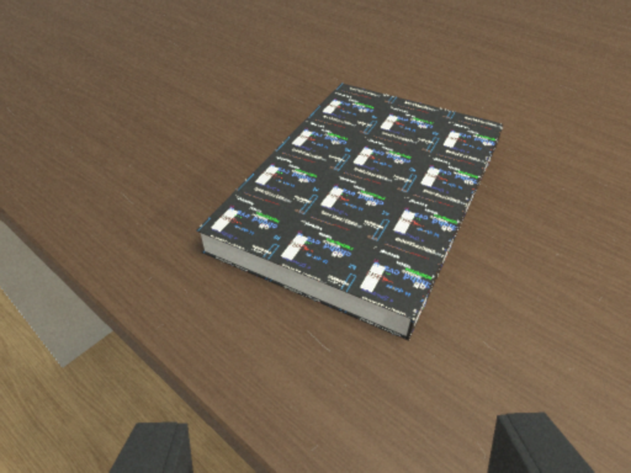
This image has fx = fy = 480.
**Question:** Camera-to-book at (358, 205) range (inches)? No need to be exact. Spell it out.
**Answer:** thirteen inches

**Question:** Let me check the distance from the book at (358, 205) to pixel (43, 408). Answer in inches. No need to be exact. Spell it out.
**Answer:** forty-two inches

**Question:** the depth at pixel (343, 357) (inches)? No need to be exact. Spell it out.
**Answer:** eleven inches

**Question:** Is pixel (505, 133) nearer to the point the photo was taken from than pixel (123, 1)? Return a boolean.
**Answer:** true

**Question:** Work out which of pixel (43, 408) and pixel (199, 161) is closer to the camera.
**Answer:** pixel (199, 161)

